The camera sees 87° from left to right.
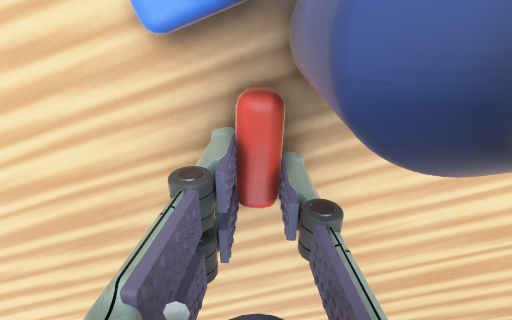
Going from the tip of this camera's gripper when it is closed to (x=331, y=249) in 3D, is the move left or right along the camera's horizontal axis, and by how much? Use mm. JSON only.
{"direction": "right", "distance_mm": 21}

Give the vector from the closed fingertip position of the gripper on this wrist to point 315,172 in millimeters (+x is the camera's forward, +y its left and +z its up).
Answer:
(27, -34, 4)

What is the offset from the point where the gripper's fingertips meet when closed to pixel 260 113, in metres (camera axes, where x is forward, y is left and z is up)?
(-0.019, -0.001, 0.031)

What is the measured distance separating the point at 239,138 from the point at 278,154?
1.9 centimetres

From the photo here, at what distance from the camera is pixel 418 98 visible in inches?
1.56

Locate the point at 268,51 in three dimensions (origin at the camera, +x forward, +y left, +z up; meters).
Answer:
(0.131, -0.006, 0.052)

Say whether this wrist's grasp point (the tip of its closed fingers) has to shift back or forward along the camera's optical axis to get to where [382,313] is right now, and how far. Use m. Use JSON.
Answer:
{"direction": "back", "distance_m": 0.065}

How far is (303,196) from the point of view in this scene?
106 millimetres

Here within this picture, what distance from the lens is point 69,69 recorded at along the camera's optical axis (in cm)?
13.6

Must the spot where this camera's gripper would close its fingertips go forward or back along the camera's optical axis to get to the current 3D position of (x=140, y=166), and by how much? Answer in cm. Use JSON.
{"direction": "forward", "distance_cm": 2.7}

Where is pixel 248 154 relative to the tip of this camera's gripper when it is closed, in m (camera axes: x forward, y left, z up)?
(-0.010, 0.004, 0.014)

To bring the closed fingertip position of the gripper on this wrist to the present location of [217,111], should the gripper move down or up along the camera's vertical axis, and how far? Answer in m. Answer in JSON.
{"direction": "up", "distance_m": 0.037}

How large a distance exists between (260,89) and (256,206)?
56 millimetres

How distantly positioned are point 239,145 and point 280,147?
0.02 meters

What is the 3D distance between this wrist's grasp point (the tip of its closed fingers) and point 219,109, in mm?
45

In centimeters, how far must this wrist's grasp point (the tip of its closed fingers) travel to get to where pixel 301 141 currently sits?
3.7

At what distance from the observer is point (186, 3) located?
0.340 ft

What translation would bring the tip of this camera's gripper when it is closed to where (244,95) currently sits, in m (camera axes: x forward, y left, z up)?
(-0.017, 0.006, 0.039)

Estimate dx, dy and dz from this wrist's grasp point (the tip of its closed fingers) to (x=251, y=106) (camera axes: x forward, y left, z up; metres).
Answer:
(-0.019, 0.003, 0.034)

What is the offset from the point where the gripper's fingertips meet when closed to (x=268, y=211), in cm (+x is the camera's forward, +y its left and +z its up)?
(4.0, -0.7, -2.1)
